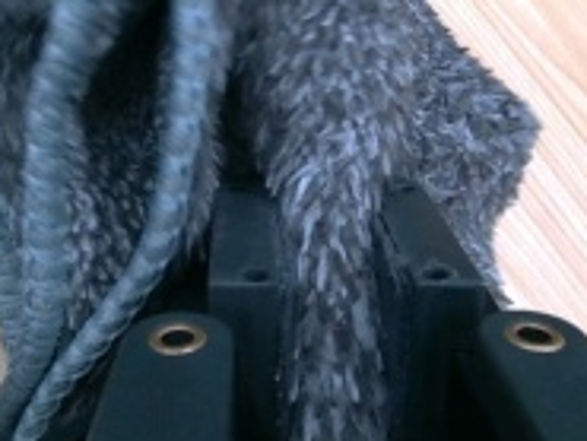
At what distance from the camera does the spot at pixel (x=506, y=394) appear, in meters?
About 0.064 meters.
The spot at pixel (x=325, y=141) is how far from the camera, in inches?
About 3.7 inches.
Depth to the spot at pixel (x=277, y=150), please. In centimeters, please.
About 9.4 centimeters.
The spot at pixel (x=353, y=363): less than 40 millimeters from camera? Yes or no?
No.
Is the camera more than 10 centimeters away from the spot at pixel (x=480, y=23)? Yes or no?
Yes.
